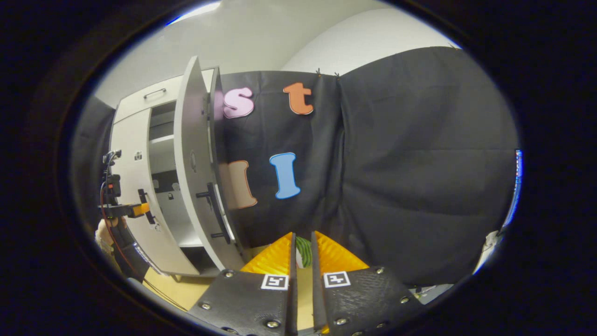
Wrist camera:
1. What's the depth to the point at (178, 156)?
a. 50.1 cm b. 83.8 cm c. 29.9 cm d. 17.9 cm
d
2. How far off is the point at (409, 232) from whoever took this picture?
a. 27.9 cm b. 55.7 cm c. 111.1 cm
b
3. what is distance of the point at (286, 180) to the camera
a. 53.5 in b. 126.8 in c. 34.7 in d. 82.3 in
c
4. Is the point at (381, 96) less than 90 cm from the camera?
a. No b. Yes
b
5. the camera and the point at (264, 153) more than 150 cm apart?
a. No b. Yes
a
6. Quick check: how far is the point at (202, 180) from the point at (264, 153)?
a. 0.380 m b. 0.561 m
b
